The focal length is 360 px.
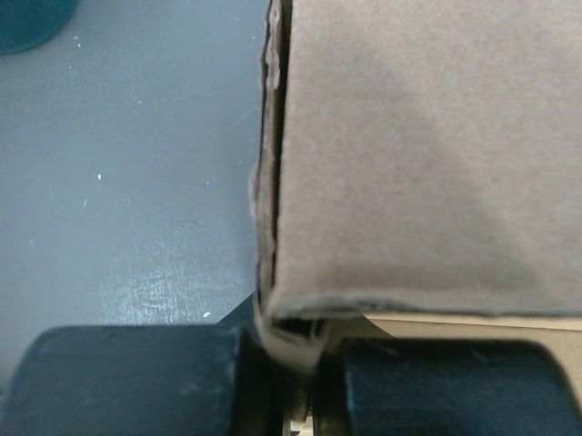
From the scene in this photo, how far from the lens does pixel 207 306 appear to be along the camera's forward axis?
21.1cm

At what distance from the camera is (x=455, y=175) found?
0.064 metres

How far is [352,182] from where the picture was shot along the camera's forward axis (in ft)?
0.210

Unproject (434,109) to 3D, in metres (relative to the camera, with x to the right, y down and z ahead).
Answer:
(0.027, -0.021, 0.068)

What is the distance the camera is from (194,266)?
0.212 m

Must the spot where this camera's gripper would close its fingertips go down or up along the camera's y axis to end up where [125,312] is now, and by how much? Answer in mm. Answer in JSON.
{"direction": "down", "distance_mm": 37}

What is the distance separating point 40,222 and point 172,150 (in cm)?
9.4

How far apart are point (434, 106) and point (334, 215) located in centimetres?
3.0

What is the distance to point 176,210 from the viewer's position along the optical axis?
214mm

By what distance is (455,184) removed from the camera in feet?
0.209

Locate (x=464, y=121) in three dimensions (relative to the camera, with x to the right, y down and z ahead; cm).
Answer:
(3.2, -1.9, 6.7)

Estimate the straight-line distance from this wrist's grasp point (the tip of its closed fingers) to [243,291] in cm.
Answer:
7.3

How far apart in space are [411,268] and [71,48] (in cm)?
25.3

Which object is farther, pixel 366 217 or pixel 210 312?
pixel 210 312

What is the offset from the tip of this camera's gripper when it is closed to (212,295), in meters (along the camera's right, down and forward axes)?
(-0.051, 0.027, 0.062)

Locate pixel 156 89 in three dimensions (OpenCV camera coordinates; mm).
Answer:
(-85, -79, 216)

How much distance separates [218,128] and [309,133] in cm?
16.0

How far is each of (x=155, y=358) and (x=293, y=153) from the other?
44 mm

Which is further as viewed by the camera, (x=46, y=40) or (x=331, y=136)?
(x=46, y=40)

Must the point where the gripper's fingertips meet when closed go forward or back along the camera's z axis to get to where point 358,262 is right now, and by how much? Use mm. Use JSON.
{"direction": "back", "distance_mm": 90}

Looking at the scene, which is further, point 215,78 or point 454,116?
point 215,78

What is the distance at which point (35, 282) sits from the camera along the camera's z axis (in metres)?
0.216

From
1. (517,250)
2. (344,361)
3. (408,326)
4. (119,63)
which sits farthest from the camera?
(119,63)

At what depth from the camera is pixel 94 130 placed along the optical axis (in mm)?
217

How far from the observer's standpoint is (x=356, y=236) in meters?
0.061

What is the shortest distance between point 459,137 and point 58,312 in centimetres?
24.1

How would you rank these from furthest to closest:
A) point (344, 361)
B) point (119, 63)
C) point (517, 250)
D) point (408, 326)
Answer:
point (119, 63)
point (408, 326)
point (517, 250)
point (344, 361)
